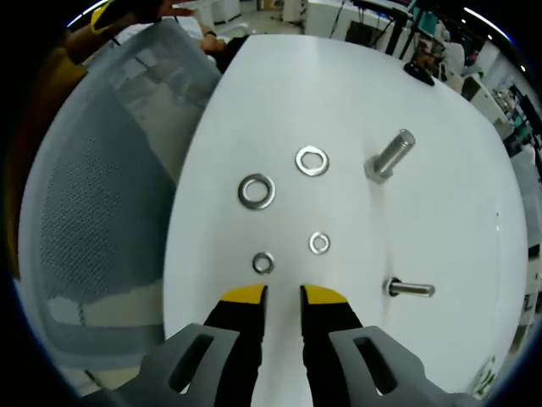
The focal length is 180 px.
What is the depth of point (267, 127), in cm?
19.6
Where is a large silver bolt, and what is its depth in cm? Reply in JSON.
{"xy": [378, 165], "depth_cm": 15.9}
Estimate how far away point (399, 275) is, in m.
0.140
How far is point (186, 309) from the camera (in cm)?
13.5
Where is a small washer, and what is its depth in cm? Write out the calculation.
Pixel: (317, 171)
Endpoints: (297, 154), (327, 169)
Span in pixels = √((327 − 297)² + (169 − 154)²) = 34 px
True span ≈ 3.4 cm
Depth = focal length × true span ÷ span in pixels = 180 × 3.4 ÷ 34 = 18.0 cm
